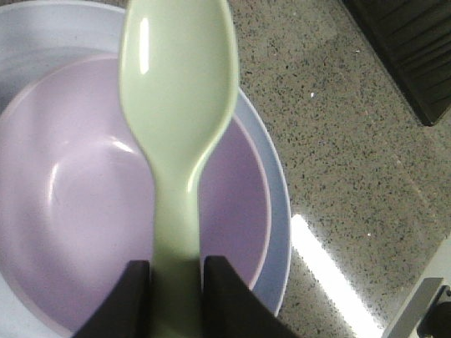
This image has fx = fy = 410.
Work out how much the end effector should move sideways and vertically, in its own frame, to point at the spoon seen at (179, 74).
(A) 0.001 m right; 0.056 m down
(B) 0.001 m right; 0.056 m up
(B) 0.001 m right; 0.056 m up
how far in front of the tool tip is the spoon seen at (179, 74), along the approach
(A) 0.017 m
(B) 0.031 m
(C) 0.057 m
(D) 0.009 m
(B) 0.031 m
